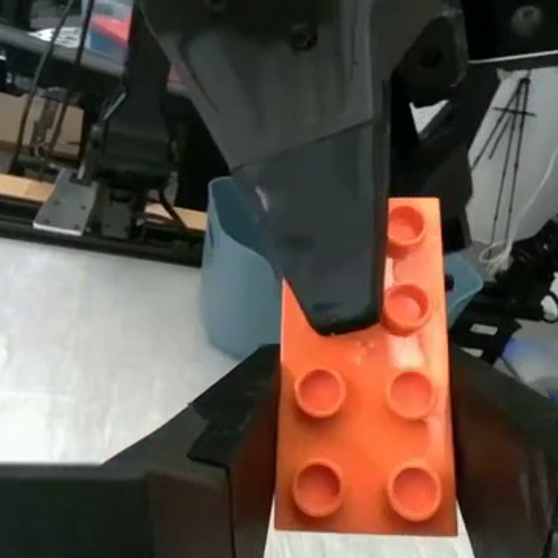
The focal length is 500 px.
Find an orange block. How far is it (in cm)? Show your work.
Location: (366, 458)
Opposite edges: (282, 366), (447, 366)
Apparent size = 447 - 282 = 165 px
Actual size ≈ 3.0 cm
Distance = focal length × actual size / apparent size = 500 × 3.0 / 165 = 9.1 cm
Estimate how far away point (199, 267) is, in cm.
61.6
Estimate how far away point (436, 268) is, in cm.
9.6
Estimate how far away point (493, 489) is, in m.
0.073
